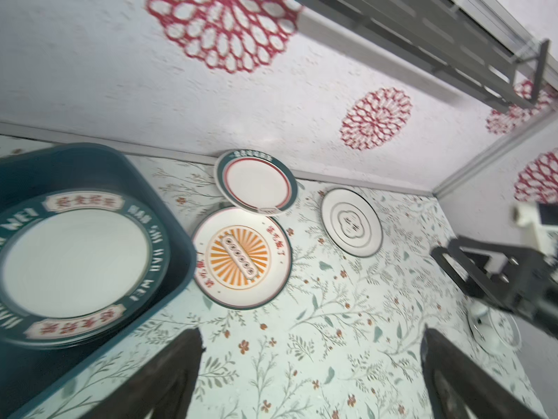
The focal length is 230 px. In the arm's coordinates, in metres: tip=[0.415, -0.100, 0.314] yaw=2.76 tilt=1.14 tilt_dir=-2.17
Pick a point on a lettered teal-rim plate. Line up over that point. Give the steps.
Lettered teal-rim plate: pixel (74, 264)
Where the gripper would land: (212, 375)
Gap right in the picture ≈ -0.184 m
Gap up in the picture ≈ 0.100 m
Picture right, in the arm's axes = (cos(yaw), sin(yaw)) = (cos(2.76), sin(2.76)) = (-0.928, 0.372)
Picture up, in the arm's axes = (-sin(yaw), cos(yaw)) = (-0.372, -0.928)
Move = gap right * picture right + gap up * picture up = -0.184 * (-0.928, 0.372) + 0.100 * (-0.372, -0.928) = (0.134, -0.161) m
New position = tip + move = (0.415, -0.100) + (0.134, -0.161) = (0.549, -0.261) m
Distance to move = sqrt(0.134^2 + (-0.161)^2) = 0.209 m
Lined up before the move (within 0.02 m)? 0.209 >= 0.02, so no
